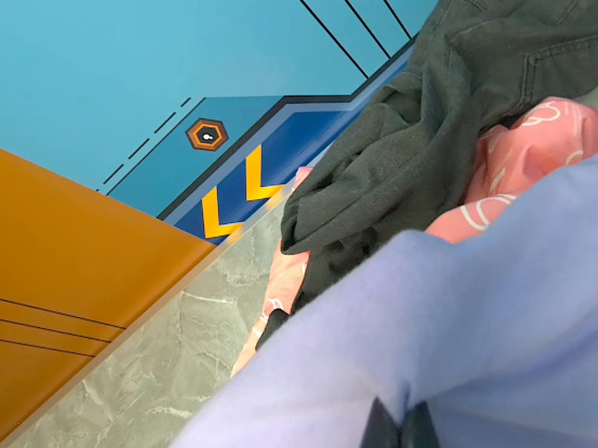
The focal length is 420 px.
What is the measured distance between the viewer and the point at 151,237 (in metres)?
0.635

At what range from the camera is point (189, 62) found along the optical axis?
47.5 cm

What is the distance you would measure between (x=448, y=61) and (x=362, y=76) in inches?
9.85

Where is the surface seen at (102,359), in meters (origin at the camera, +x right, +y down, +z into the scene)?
(-0.269, 0.179, 0.724)

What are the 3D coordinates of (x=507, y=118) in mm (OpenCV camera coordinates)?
(169, -80, 304)

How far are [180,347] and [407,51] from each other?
457mm

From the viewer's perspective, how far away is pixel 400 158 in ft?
0.908

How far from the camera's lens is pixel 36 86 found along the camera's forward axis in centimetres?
46.8

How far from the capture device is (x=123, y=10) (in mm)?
430

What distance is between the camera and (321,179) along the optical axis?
0.375m

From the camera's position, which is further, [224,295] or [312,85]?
[224,295]

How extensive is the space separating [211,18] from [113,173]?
21.4 cm

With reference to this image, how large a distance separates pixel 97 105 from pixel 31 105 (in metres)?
0.053

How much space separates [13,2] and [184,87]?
148mm

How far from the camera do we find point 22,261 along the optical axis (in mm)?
616

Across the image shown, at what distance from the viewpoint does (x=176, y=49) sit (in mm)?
463

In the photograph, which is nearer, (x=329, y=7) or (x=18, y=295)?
(x=329, y=7)

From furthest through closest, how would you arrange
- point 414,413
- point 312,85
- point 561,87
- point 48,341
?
point 48,341
point 312,85
point 561,87
point 414,413

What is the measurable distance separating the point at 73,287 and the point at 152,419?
0.680ft

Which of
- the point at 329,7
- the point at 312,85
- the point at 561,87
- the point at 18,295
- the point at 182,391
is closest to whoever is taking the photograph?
the point at 561,87

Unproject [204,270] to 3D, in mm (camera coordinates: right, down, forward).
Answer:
(-118, 56, 633)

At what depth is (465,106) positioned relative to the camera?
0.271m

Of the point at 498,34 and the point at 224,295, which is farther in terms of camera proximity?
the point at 224,295
